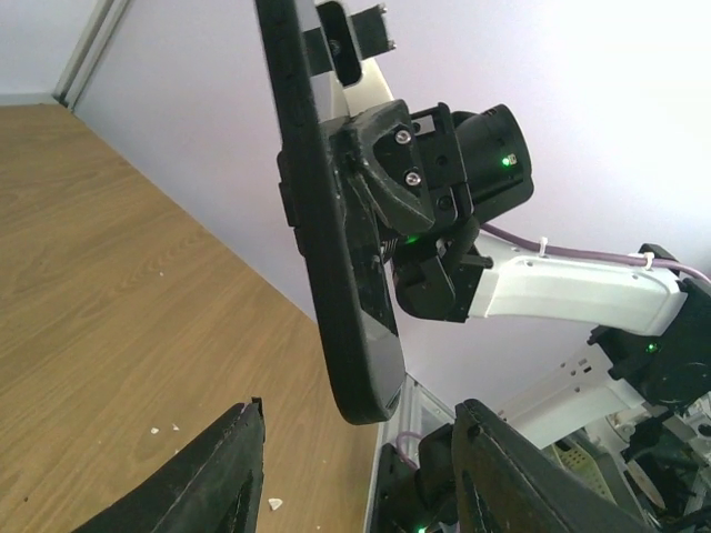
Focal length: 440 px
Report the depth value at pixel x=248, y=255. Use cm. Tell me briefly. Answer: 79.4 cm, roughly.
Determine whether pixel x=600, y=109 is located at a distance greater than 30 cm from the camera. Answer yes or no. Answer: Yes.
When you look at this photo, can you tell me which of the two, pixel x=183, y=499 or pixel x=80, y=60, is positioned farther away from the camera that took it? Tell me briefly. Answer: Looks like pixel x=80, y=60.
Estimate, in the real 3D scene, the distance from pixel x=248, y=255 to pixel x=276, y=403. Use cm. Tell me briefly. Answer: Roughly 32.0 cm.
Estimate depth: pixel x=519, y=146. Use cm. Tell me briefly. Answer: It's 29.2 cm away.
Can you tell how far pixel x=357, y=263 is from the camera, in cm? Tell me briefly. Answer: It's 12.7 cm away.
Could you work out the distance between pixel x=357, y=263 and pixel x=80, y=60, in cm? Tell me briefly. Answer: It comes to 78.1 cm.
Quick one: depth of pixel x=276, y=403, in cm? Tell me briefly. Answer: It's about 56.1 cm away.
